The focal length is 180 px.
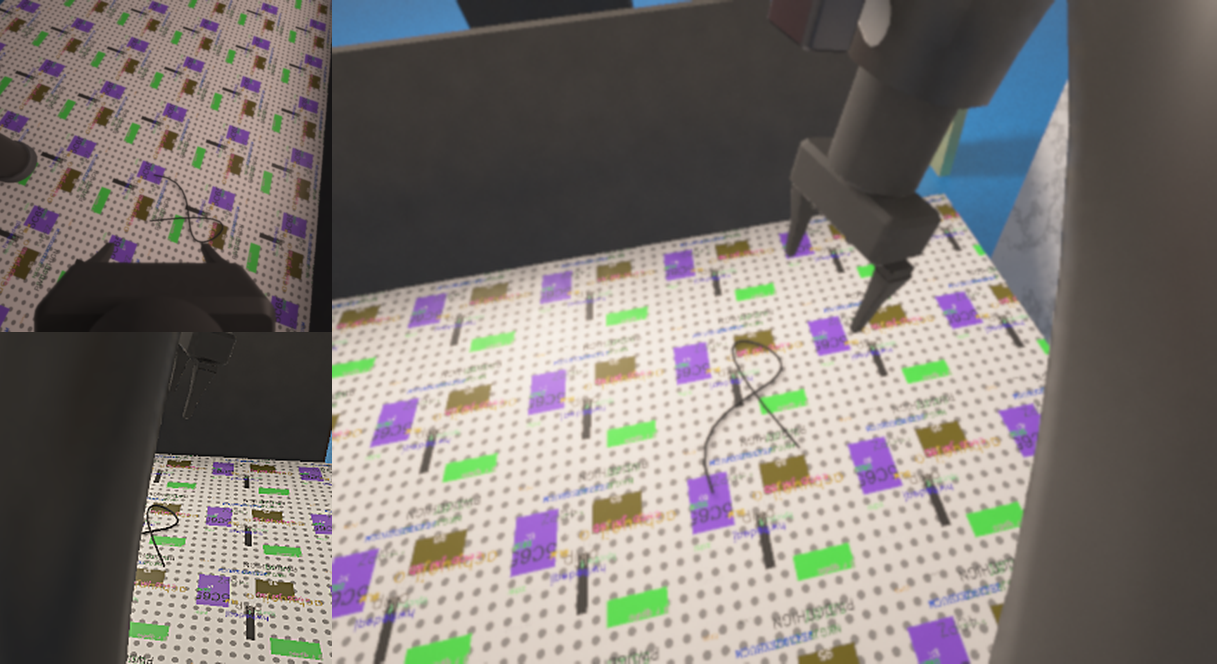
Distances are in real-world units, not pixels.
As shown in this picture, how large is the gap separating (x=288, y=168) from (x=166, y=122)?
1.045ft

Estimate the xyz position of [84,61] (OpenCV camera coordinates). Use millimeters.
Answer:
(-220, -283, 483)

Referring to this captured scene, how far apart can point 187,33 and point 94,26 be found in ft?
0.905

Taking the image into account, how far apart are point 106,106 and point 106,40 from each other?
0.219 m

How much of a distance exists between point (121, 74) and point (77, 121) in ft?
0.572

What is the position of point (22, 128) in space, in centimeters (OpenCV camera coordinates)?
(-33.2, -8.8, 41.1)

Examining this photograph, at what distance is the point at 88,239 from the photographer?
1.176ft

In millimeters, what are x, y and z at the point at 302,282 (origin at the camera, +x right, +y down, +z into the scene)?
(279, 239, 377)

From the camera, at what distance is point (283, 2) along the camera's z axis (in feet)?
2.093

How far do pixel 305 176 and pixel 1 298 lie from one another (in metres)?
0.680

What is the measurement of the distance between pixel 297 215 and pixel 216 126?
27.9 cm

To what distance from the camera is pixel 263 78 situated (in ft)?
1.730

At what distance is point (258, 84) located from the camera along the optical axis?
1.701 ft

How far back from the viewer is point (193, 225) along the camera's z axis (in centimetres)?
38.8

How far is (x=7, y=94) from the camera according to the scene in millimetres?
432

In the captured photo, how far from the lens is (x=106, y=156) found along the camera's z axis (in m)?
0.412

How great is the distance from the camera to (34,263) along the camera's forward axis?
13.28 inches

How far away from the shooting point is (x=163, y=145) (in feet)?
1.425
